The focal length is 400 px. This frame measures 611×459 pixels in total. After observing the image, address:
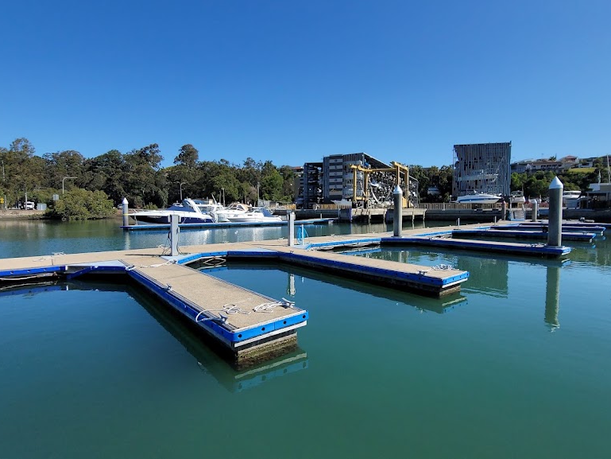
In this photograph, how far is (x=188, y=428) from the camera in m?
4.55

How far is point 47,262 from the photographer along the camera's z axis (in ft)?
43.2

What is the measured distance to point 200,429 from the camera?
178 inches

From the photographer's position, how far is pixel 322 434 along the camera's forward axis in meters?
4.35

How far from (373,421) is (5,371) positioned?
18.0 feet

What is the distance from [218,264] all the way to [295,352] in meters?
9.96

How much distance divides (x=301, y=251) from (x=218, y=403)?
432 inches

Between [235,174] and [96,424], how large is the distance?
71848 mm

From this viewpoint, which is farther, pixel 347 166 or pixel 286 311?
pixel 347 166

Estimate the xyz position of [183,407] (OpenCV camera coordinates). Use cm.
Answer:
(-151, 221, 502)

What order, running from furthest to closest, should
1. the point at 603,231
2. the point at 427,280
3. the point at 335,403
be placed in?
the point at 603,231 → the point at 427,280 → the point at 335,403

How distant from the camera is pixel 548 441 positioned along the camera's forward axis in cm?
408

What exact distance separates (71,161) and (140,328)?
85.7m

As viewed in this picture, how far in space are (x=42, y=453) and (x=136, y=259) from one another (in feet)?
32.7

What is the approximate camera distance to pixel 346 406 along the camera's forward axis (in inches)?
193

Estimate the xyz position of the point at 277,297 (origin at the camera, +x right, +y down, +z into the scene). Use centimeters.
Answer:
(-72, 179, 1059)

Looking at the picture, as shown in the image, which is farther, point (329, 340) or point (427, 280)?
point (427, 280)

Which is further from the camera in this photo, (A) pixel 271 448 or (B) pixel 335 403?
(B) pixel 335 403

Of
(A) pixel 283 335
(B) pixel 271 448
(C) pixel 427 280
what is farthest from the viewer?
(C) pixel 427 280

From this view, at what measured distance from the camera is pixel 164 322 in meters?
8.59

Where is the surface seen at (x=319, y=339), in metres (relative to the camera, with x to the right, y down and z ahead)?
(0.26, 2.00, 7.28)

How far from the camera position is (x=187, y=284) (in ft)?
30.8

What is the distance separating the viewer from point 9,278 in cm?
1189
